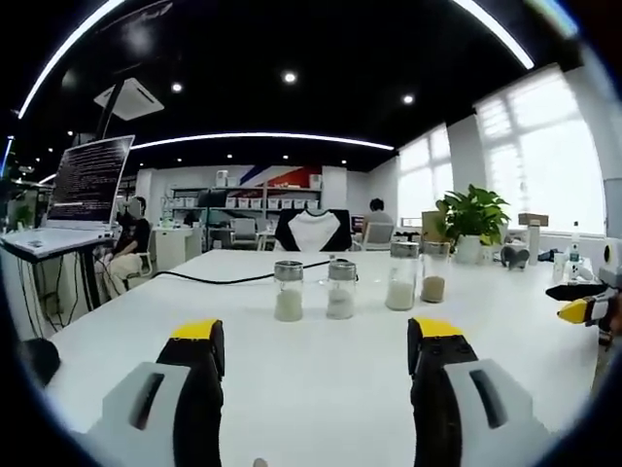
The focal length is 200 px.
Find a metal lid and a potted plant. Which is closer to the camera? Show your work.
Metal lid: at (288, 271), depth ~ 29.1 cm
Potted plant: at (473, 216), depth ~ 69.0 cm
Compare the depths: 29.1 < 69.0
Closer to the camera: metal lid
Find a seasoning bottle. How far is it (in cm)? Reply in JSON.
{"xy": [404, 252], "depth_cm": 32.8}
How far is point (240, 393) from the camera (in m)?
0.129
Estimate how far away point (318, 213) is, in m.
1.302
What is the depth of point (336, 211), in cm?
127.3
